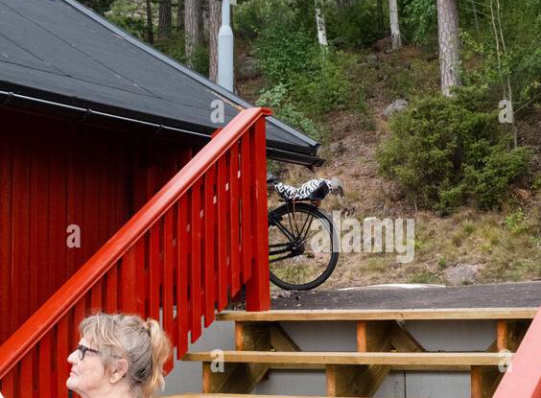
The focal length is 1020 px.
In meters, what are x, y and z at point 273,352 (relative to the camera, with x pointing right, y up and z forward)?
(0.02, -0.79, 5.18)

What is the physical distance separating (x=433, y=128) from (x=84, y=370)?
1348cm

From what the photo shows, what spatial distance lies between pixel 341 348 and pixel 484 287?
96.3 inches

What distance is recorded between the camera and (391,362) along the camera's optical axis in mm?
4653

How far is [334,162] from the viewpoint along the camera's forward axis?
1838 centimetres

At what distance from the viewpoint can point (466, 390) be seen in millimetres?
5052

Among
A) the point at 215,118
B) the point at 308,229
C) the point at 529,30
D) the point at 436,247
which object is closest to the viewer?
the point at 215,118

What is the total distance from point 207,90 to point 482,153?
8.85 metres

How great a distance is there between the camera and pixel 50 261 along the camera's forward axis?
20.4 ft

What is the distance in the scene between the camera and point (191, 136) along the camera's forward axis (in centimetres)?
644

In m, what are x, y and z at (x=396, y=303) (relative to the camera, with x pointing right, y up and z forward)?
(0.83, -0.68, 6.59)

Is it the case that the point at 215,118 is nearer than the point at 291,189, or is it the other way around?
the point at 215,118

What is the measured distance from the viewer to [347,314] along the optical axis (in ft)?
16.6

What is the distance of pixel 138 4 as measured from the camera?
108ft

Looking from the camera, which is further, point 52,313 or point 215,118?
point 215,118

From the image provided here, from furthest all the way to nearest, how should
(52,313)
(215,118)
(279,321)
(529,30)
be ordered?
1. (529,30)
2. (215,118)
3. (279,321)
4. (52,313)

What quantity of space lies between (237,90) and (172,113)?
1630cm

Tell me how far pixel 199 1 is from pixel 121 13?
6130mm

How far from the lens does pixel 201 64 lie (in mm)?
23367

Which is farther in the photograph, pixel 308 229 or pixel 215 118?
pixel 308 229

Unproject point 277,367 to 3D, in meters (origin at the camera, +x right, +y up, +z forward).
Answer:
(0.04, -0.91, 5.43)

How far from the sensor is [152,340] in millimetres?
2876

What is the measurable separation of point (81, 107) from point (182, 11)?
904 inches
